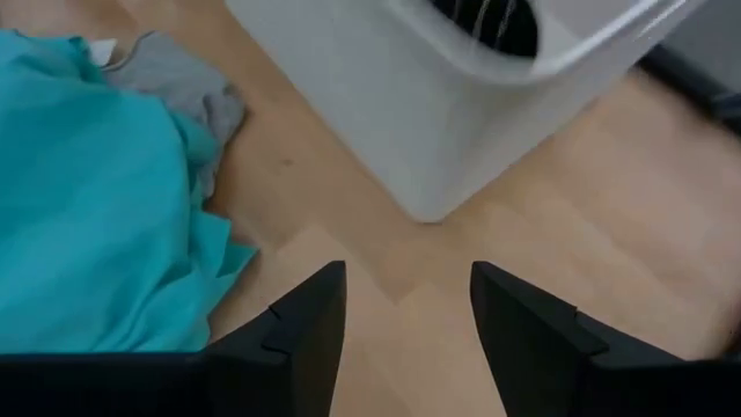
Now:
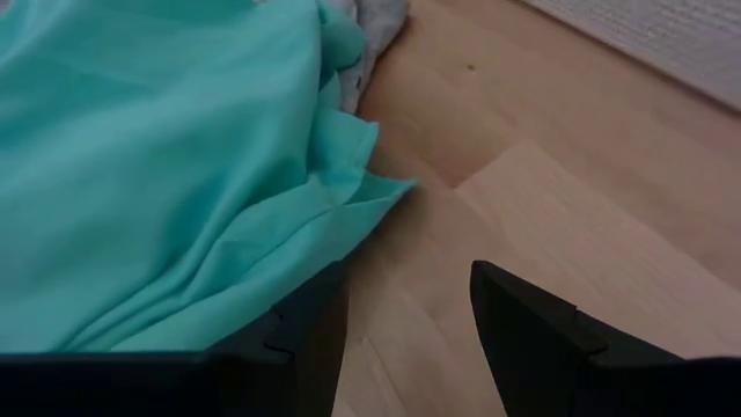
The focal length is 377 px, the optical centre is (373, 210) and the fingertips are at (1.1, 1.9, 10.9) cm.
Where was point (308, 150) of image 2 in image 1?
[188, 244]
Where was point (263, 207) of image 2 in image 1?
[168, 289]
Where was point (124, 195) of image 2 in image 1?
[78, 297]
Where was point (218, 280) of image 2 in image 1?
[149, 330]
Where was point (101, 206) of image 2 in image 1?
[64, 306]
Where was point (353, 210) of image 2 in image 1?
[222, 280]
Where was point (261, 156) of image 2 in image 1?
[162, 262]
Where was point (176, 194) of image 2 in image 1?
[111, 290]
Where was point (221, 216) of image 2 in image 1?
[143, 297]
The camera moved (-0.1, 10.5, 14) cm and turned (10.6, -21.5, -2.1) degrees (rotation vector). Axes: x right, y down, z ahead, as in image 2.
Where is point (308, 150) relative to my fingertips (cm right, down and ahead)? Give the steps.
Same point in image 1: (188, 244)
Lens distortion: small
Corrected for the turn = (188, 244) rotated by (-10.6, 21.5, 2.1) degrees = (337, 306)
Parallax in y = 306 - 150 = 156 px
Pixels from centre = 306 - 210 = 96 px
Depth = (focal length * move down - pixels from centre * move ahead) / parallax = (377 * 10.5 - 96 * 14) / 156 = (3958.5 - 1344) / 156 = 2614.5 / 156 = 16.8 cm
Right of the camera = (x - centre x) * depth / focal length = (308 - 373) * 16.8 / 377 = -2.9 cm
Down from the camera = (y - centre y) * depth / focal length = (150 - 210) * 16.8 / 377 = -2.7 cm
Offset = (right, down, depth) - fingertips = (-2.9, -2.7, 16.8) - (1.1, 1.9, 10.9) = (-4.0, -4.6, 5.9) cm
Between the fingers? no
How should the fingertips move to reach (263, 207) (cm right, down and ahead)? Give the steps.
Same point in image 1: (168, 289)
Lens distortion: small
Corrected for the turn = (168, 289) rotated by (-10.6, 21.5, 2.1) degrees = (317, 347)
Parallax in y = 347 - 207 = 140 px
Pixels from centre = 347 - 210 = 137 px
Depth = (focal length * move down - pixels from centre * move ahead) / parallax = (377 * 10.5 - 137 * 14) / 140 = (3958.5 - 1918) / 140 = 2040.5 / 140 = 14.6 cm
Right of the camera = (x - centre x) * depth / focal length = (263 - 373) * 14.6 / 377 = -4.3 cm
Down from the camera = (y - centre y) * depth / focal length = (207 - 210) * 14.6 / 377 = -0.1 cm
Offset = (right, down, depth) - fingertips = (-4.3, -0.1, 14.6) - (1.1, 1.9, 10.9) = (-5.4, -2.0, 3.7) cm
Between the fingers? no
